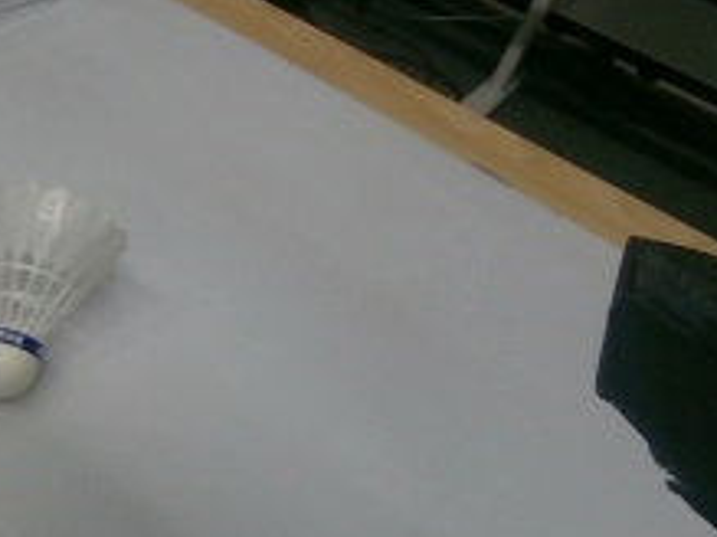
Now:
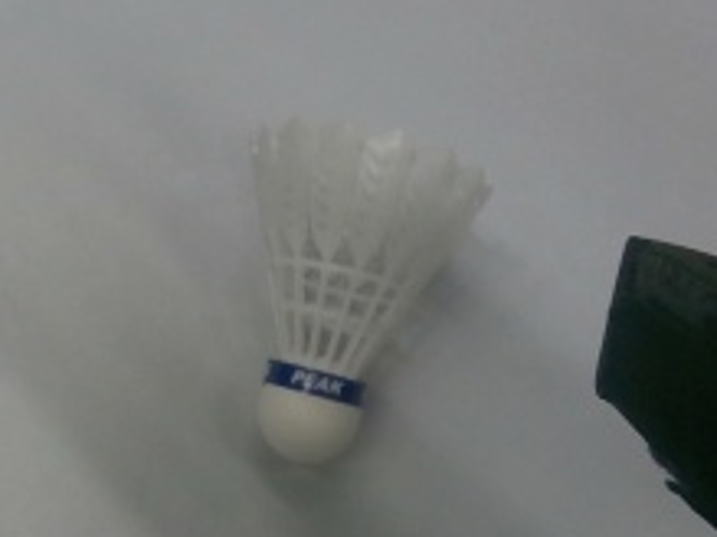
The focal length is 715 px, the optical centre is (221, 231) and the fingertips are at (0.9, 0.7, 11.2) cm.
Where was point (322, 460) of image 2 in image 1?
[13, 394]
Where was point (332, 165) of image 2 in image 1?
[22, 204]
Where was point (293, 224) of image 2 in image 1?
out of view
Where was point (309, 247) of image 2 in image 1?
[7, 254]
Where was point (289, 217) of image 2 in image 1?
out of view
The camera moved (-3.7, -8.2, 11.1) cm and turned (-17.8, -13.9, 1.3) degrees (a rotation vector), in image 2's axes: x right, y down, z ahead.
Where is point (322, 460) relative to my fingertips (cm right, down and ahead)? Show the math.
Same point in image 1: (13, 394)
Lens distortion: small
Corrected for the turn = (13, 394) rotated by (17.8, 13.9, -1.3) degrees = (197, 169)
Shift in y = 169 − 460 = -291 px
Pixels from centre = 169 − 231 = -62 px
Depth = (focal length × move down − pixels from centre × move ahead) / shift = (715 × (-8.2) − (-62) × 11.1) / (-291) = (-5863 − (-688.2)) / (-291) = -5174.8 / (-291) = 17.8 cm
Right of the camera = (x − centre x) × depth / focal length = (322 − 221) × 17.8 / 715 = 2.5 cm
Down from the camera = (y − centre y) × depth / focal length = (460 − 231) × 17.8 / 715 = 5.7 cm
From the fingertips = (right, down, depth) − fingertips = (2.5, 5.7, 17.8) − (0.9, 0.7, 11.2) = (1.6, 5.0, 6.6) cm
Between the fingers? no
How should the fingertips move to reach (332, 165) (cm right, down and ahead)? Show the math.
Same point in image 1: (22, 204)
Lens distortion: small
Corrected for the turn = (22, 204) rotated by (17.8, 13.9, -1.3) degrees = (192, -21)
Shift in y = -21 − 165 = -186 px
Pixels from centre = -21 − 231 = -252 px
Depth = (focal length × move down − pixels from centre × move ahead) / shift = (715 × (-8.2) − (-252) × 11.1) / (-186) = (-5863 − (-2797.2)) / (-186) = -3065.8 / (-186) = 16.5 cm
Right of the camera = (x − centre x) × depth / focal length = (332 − 221) × 16.5 / 715 = 2.6 cm
Down from the camera = (y − centre y) × depth / focal length = (165 − 231) × 16.5 / 715 = -1.5 cm
From the fingertips = (right, down, depth) − fingertips = (2.6, -1.5, 16.5) − (0.9, 0.7, 11.2) = (1.7, -2.2, 5.3) cm
Between the fingers? no
